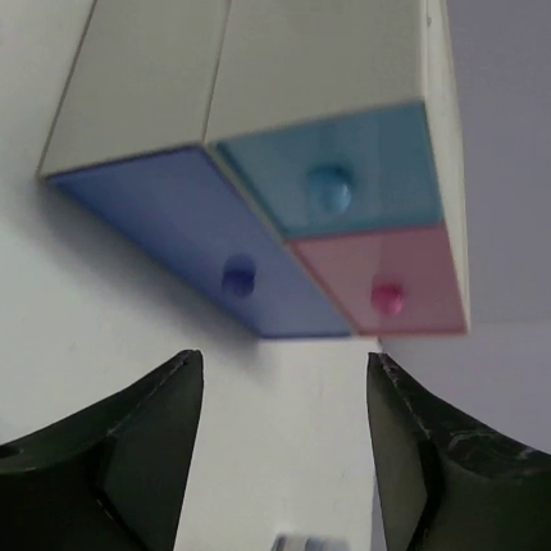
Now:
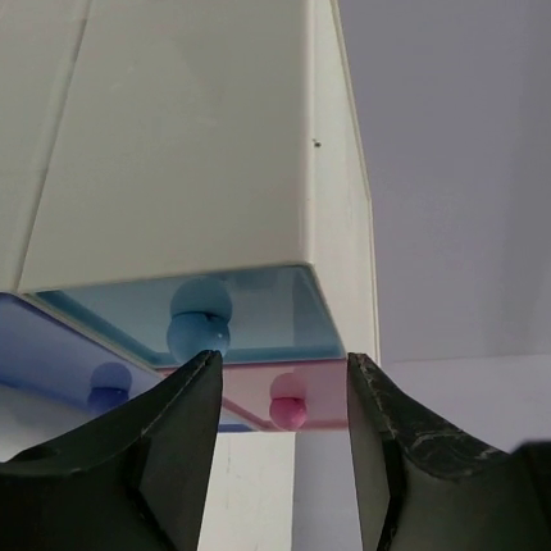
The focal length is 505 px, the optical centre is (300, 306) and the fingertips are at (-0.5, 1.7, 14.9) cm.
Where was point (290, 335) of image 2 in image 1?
[396, 197]
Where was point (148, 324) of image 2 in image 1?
[288, 185]
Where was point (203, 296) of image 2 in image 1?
[334, 150]
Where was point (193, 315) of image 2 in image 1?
[325, 172]
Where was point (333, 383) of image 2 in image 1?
[432, 266]
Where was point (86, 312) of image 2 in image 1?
[243, 171]
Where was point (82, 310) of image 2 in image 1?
[241, 169]
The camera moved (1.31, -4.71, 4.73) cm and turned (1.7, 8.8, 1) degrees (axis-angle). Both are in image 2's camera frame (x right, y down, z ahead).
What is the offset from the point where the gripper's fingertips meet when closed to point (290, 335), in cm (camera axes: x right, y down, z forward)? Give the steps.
Match in image 1: (396, 197)
Lens distortion: small
Corrected for the turn = (396, 197) rotated by (-1.7, -8.8, -1) degrees = (315, 213)
Disparity in y = 213 - 335 = -122 px
Pixels from centre = 213 - 306 = -93 px
Depth = (focal length * move down - pixels from centre * move ahead) / disparity = (505 * (-4.71) - (-93) * 4.73) / (-122) = (-2378.55 - (-439.89)) / (-122) = -1938.66 / (-122) = 15.9 cm
Right of the camera = (x - centre x) * depth / focal length = (290 - 300) * 15.9 / 505 = -0.3 cm
Down from the camera = (y - centre y) * depth / focal length = (335 - 306) * 15.9 / 505 = 0.9 cm
Offset = (right, down, depth) - fingertips = (-0.3, 0.9, 15.9) - (-0.5, 1.7, 14.9) = (0.2, -0.8, 1.0) cm
Between the fingers? maybe
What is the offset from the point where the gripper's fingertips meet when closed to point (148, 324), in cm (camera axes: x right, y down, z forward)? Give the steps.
Match in image 1: (288, 185)
Lens distortion: small
Corrected for the turn = (288, 185) rotated by (-1.7, -8.8, -1) degrees = (208, 200)
Disparity in y = 200 - 324 = -124 px
Pixels from centre = 200 - 306 = -106 px
Depth = (focal length * move down - pixels from centre * move ahead) / disparity = (505 * (-4.71) - (-106) * 4.73) / (-124) = (-2378.55 - (-501.38)) / (-124) = -1877.17 / (-124) = 15.1 cm
Right of the camera = (x - centre x) * depth / focal length = (148 - 300) * 15.1 / 505 = -4.5 cm
Down from the camera = (y - centre y) * depth / focal length = (324 - 306) * 15.1 / 505 = 0.5 cm
Offset = (right, down, depth) - fingertips = (-4.5, 0.5, 15.1) - (-0.5, 1.7, 14.9) = (-4.0, -1.2, 0.2) cm
Between the fingers? maybe
